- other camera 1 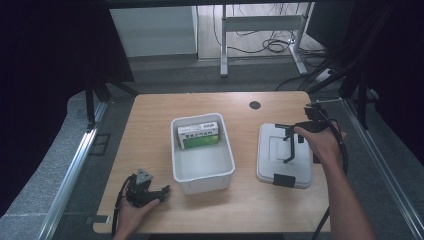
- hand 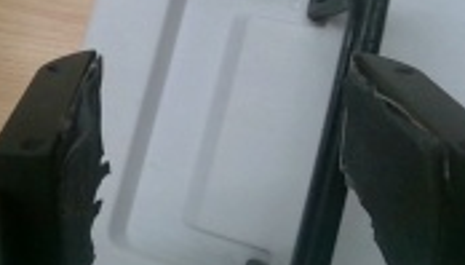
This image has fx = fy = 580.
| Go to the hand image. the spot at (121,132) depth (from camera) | 22.0 cm |
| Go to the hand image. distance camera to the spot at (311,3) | 20.7 cm |
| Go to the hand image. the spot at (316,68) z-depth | 21.0 cm |
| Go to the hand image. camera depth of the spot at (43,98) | 8.5 cm |
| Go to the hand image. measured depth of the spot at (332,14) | 20.2 cm |
